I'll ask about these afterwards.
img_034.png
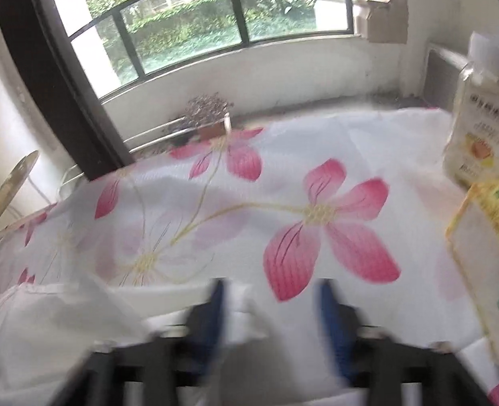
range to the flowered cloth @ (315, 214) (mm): 158
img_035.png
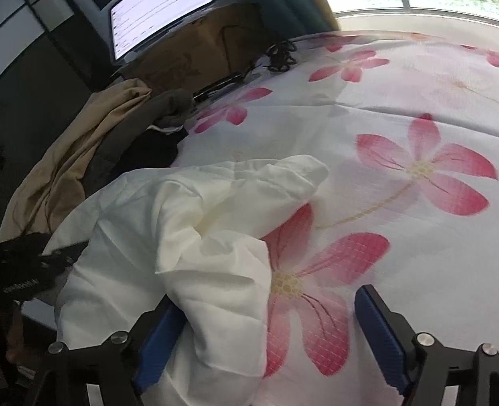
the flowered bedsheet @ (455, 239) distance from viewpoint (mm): 95
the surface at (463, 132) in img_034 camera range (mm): 110
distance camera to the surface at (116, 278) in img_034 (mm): 170
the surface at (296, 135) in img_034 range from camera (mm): 217
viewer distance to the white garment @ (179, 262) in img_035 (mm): 102
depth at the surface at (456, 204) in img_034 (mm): 126
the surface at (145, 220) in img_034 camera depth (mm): 201
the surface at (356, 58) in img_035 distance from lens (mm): 268
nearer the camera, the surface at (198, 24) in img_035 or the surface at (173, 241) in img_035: surface at (173, 241) in img_035
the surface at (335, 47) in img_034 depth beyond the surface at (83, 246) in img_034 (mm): 1102
